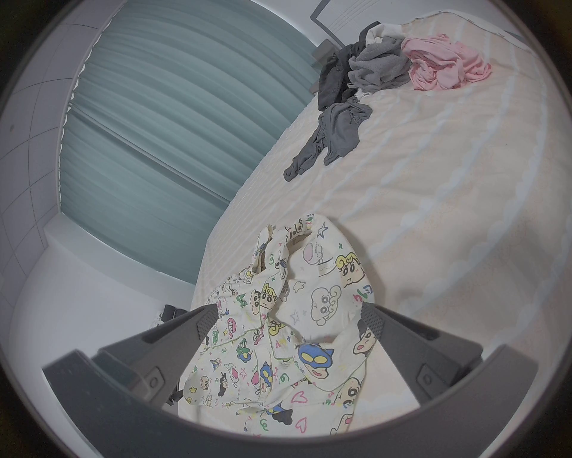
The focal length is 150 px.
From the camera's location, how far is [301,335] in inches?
7.48

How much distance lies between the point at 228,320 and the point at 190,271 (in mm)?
2164

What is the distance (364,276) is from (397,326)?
0.100m

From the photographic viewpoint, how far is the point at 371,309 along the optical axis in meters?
0.075

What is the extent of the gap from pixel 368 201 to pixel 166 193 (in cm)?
179.8

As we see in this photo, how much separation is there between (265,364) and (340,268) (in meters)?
0.201

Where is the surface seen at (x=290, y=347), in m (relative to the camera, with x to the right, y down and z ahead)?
(0.006, 0.171, 0.191)

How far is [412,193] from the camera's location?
15.6 centimetres

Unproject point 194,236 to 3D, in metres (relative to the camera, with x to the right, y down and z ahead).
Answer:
(-1.113, 0.091, 1.715)

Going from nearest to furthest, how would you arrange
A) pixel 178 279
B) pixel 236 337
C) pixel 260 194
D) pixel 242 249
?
pixel 236 337 → pixel 242 249 → pixel 260 194 → pixel 178 279

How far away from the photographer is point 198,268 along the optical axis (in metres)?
2.058

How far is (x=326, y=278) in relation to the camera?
0.656 ft

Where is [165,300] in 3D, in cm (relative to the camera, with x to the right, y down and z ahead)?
(-174.5, 103.7, 176.2)

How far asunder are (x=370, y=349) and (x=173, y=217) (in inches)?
77.25

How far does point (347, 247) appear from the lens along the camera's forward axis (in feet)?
0.592

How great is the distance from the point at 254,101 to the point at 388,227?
1.433 metres

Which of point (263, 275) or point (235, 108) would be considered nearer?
point (263, 275)

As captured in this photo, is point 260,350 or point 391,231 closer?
point 391,231

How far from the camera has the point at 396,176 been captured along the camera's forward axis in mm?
184

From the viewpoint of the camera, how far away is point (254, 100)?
1042mm

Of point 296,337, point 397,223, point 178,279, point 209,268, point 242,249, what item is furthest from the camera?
point 178,279

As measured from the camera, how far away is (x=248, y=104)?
1056 mm

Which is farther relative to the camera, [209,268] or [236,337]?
[209,268]
